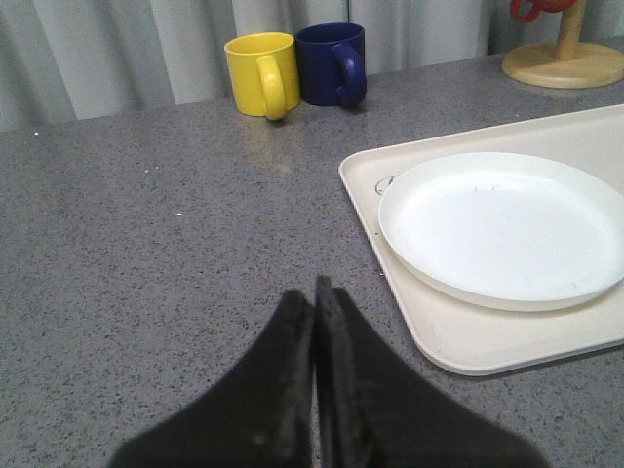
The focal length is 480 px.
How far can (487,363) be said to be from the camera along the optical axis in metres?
0.283

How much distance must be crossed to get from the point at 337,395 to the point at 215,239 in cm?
33.7

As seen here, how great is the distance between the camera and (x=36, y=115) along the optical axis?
2.282 ft

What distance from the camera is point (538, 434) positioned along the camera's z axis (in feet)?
0.813

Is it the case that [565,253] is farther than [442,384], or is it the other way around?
[565,253]

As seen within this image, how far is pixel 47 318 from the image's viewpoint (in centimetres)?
35.4

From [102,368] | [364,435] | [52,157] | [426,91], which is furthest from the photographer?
[426,91]

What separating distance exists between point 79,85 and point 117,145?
0.135 meters

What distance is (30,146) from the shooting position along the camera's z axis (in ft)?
1.983

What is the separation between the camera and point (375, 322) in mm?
319

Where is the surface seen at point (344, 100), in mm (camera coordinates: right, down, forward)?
(39, -137, 588)

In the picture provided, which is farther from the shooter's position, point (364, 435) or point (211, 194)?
point (211, 194)

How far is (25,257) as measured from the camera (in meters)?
0.417

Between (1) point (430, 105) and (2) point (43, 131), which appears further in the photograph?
(2) point (43, 131)

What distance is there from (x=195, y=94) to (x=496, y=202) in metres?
0.447

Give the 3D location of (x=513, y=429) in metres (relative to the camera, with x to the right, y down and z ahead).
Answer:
(0.105, 0.113, 0.252)

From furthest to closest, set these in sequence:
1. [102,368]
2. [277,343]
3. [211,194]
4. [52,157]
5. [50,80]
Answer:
1. [50,80]
2. [52,157]
3. [211,194]
4. [102,368]
5. [277,343]

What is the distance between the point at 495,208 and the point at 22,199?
46.3 cm

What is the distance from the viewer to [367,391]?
0.240ft

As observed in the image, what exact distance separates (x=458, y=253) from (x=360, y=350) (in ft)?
0.954

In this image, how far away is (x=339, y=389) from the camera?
0.083 meters

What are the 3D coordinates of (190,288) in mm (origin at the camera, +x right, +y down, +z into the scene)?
(-93, 57, 363)

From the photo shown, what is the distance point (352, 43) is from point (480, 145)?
0.198m
